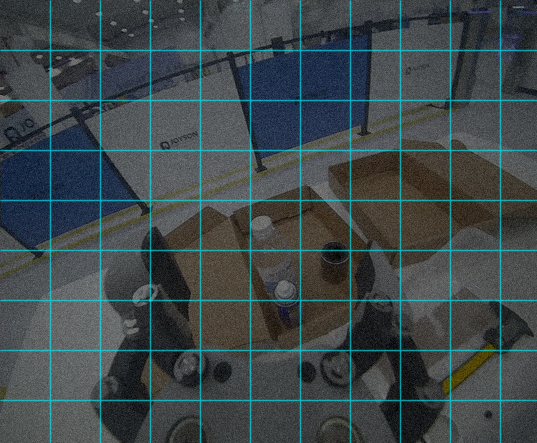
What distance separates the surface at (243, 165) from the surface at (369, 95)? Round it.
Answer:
A straight line from the surface at (243, 165) to the surface at (369, 95) would be 1.7 m long.
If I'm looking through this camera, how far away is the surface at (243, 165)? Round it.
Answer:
The camera is separated from the surface at (243, 165) by 2.5 m.
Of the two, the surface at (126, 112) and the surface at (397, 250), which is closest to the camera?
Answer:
Comparing the surface at (126, 112) with the surface at (397, 250), the nearer to the camera is the surface at (397, 250).
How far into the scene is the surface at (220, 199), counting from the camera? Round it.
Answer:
The surface at (220, 199) has a depth from the camera of 2.1 m.
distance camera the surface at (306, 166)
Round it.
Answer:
In camera coordinates, the surface at (306, 166) has a depth of 2.2 m.
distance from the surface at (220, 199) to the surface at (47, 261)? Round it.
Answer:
The surface at (220, 199) and the surface at (47, 261) are 2.0 m apart.
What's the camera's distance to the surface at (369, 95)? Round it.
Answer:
From where the picture was taken, the surface at (369, 95) is about 2.3 m away.
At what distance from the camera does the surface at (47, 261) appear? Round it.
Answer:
From the viewpoint of this photo, the surface at (47, 261) is 2.0 m away.
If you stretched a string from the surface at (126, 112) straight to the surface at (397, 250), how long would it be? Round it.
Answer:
distance from the surface at (126, 112) to the surface at (397, 250) is roughly 2.4 m
